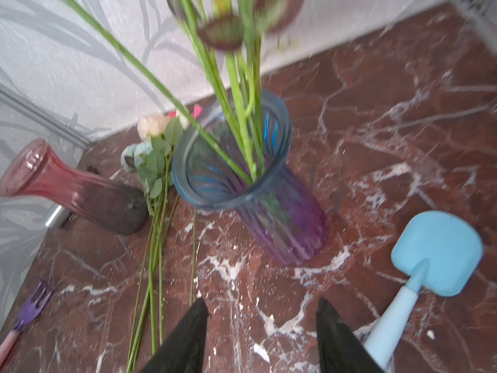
(1) Could you tell me how far to the left or right the blue scoop at 438,247 is from the fingers?
Solution: 21.8cm right
(2) How far is the blue scoop at 438,247 in front of your fingers, counting only the gripper's forward direction?
Solution: about 13.0cm
(3) How far forward, along the gripper's axis, is the vase at 105,201 from the tips of the jaws?
Solution: about 29.8cm
(4) Tell me the sideways offset of the vase at 105,201 relative to the end effector.
Solution: 29.5cm left
